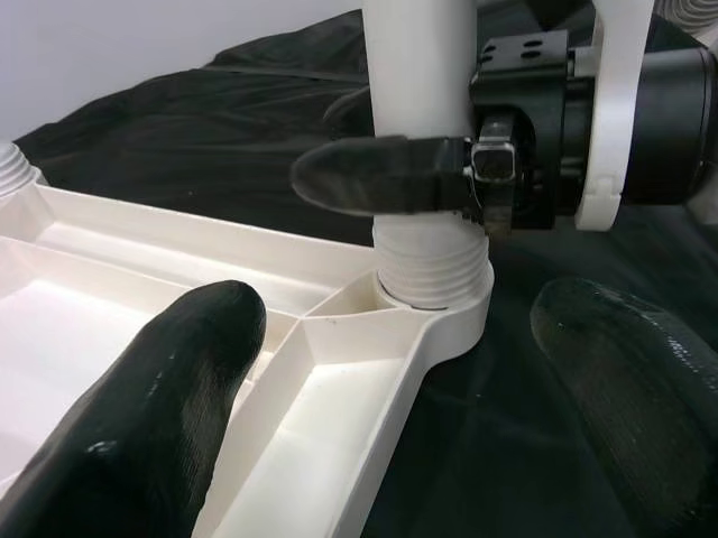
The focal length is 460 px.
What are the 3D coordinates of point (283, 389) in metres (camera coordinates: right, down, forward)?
(-0.036, 0.055, 0.206)

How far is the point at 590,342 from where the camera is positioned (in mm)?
80

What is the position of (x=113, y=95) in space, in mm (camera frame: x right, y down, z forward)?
(-295, -203, 537)

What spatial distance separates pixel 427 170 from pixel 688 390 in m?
0.095

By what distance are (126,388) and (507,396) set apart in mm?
178

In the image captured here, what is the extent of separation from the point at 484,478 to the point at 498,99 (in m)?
0.141

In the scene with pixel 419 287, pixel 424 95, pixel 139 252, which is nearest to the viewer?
pixel 424 95

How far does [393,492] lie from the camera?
181mm

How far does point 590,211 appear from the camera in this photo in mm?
135

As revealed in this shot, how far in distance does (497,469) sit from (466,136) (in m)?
0.130

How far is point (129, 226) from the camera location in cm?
33.4

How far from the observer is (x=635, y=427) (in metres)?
0.069

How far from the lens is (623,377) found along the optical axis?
72mm

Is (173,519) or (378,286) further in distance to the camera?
(378,286)

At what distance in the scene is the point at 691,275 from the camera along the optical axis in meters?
0.252

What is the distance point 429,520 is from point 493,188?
0.124 metres

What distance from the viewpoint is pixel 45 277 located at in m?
0.304

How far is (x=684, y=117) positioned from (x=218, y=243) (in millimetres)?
251

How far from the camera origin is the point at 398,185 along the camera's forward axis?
14.5 centimetres

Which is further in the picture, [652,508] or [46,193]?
[46,193]

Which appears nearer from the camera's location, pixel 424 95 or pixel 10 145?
pixel 424 95

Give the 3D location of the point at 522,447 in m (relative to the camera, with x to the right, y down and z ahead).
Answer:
(0.065, 0.074, 0.186)

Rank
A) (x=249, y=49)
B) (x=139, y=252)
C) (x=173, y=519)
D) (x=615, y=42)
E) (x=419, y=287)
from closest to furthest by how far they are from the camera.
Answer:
1. (x=173, y=519)
2. (x=615, y=42)
3. (x=419, y=287)
4. (x=139, y=252)
5. (x=249, y=49)
